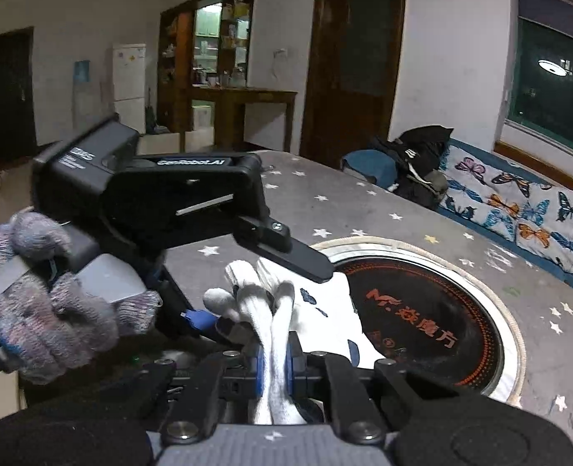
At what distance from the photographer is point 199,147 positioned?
3599 mm

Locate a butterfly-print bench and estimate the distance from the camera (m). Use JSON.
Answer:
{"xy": [524, 209], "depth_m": 1.396}

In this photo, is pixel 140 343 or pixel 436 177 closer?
pixel 140 343

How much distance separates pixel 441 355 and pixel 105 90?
16.734ft

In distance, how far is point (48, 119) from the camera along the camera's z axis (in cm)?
337.1

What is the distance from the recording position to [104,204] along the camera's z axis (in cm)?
15.1

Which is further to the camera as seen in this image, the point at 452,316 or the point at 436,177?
the point at 436,177

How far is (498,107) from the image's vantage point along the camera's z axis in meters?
1.556

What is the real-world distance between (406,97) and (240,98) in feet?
4.305

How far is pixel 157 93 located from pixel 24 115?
7.291 ft

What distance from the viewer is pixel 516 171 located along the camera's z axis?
1462mm

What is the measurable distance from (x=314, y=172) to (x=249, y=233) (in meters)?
0.582

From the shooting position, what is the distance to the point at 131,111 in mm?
3897

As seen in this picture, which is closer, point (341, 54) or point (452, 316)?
point (452, 316)

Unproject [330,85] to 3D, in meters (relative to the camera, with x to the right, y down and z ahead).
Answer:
(0.399, -1.305, 2.509)

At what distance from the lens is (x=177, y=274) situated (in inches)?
12.97

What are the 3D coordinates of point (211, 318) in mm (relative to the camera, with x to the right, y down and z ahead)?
(-56, 63, 220)

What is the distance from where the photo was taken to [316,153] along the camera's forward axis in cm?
280.4
